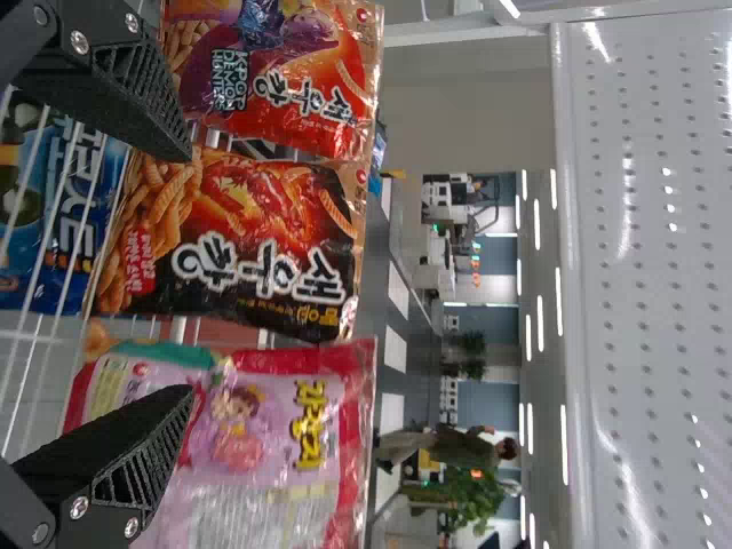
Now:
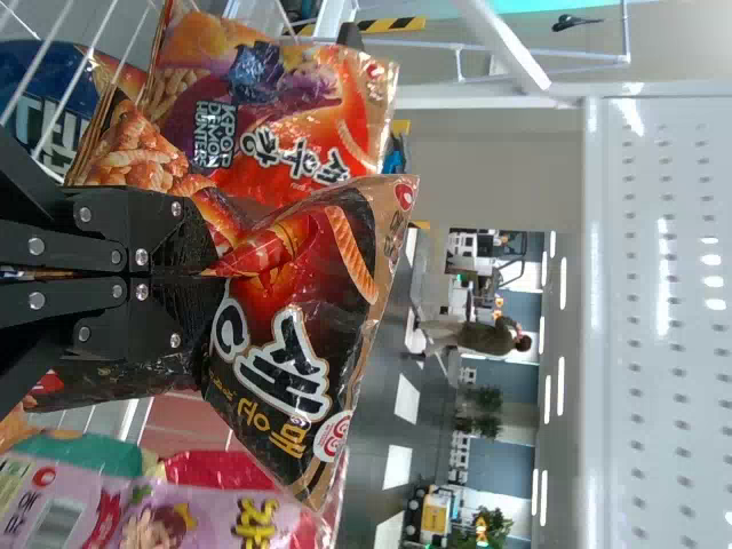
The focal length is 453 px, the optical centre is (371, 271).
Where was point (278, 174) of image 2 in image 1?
[289, 113]
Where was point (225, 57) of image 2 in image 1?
[232, 7]
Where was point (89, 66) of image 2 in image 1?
hidden
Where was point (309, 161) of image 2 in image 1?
[315, 99]
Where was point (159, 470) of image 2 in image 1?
[228, 362]
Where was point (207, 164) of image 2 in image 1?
[225, 107]
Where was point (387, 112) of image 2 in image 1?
[378, 52]
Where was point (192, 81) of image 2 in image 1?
[205, 31]
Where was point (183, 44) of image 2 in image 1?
out of view
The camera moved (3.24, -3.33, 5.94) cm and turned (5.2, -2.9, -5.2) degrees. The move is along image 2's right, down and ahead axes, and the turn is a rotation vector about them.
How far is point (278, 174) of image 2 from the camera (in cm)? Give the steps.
Match in image 1: (289, 113)
Lens distortion: small
With the camera's turn undone = (289, 113) rotated by (-5.2, 2.9, 5.2) degrees = (327, 153)
Parallax in x = 327 - 278 = 49 px
Pixels from centre = 327 - 371 = -44 px
Depth = (focal length * move right - pixels from centre * move ahead) / parallax = (453 * 3.24 - (-44) * 5.94) / 49 = (1467.72 - (-261.36)) / 49 = 1729.08 / 49 = 35.3 cm
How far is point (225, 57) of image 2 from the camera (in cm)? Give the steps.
Match in image 1: (232, 7)
Lens distortion: small
With the camera's turn undone = (232, 7) rotated by (-5.2, 2.9, 5.2) degrees = (284, 53)
Parallax in x = 284 - 225 = 59 px
Pixels from centre = 284 - 371 = -87 px
Depth = (focal length * move right - pixels from centre * move ahead) / parallax = (453 * 3.24 - (-87) * 5.94) / 59 = (1467.72 - (-516.78)) / 59 = 1984.5 / 59 = 33.6 cm
